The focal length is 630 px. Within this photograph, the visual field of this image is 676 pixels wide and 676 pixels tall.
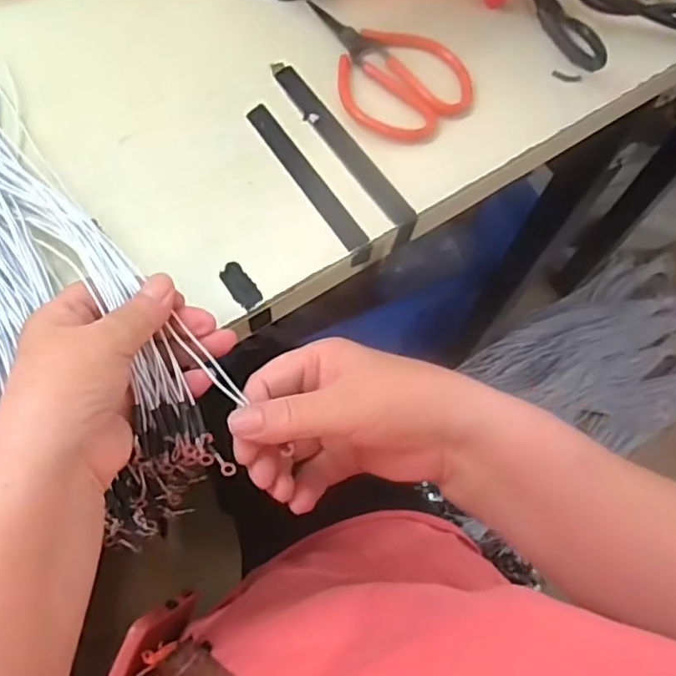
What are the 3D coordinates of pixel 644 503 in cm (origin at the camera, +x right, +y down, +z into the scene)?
(13.5, 7.5, 29.3)

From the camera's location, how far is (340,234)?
1.239 ft

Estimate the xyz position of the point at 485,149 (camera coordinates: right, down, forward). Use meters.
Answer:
(0.086, -0.114, 0.406)

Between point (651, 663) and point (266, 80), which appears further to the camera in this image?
point (266, 80)

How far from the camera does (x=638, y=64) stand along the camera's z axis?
440 millimetres

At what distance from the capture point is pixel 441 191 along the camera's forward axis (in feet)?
1.292

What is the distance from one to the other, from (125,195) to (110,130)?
2.00 inches

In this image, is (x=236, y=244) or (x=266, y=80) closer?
(x=236, y=244)

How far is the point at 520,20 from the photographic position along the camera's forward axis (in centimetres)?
45.0

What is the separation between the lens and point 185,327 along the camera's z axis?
1.030ft

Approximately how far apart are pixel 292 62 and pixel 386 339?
558 mm

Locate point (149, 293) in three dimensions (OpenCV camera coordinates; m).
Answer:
(-0.095, -0.021, 0.306)

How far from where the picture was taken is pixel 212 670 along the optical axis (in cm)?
27.4

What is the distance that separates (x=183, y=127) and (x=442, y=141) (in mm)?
162

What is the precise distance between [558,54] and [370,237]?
184 mm

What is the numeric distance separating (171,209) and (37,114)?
0.362ft

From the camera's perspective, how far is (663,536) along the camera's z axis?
0.286m

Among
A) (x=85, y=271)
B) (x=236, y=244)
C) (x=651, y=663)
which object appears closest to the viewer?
(x=651, y=663)

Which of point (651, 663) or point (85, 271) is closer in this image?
point (651, 663)

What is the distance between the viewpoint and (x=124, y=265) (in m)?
0.322

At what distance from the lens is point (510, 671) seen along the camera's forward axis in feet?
0.663

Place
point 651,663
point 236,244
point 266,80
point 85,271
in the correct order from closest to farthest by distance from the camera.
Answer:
point 651,663
point 85,271
point 236,244
point 266,80

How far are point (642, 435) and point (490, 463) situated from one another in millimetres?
908
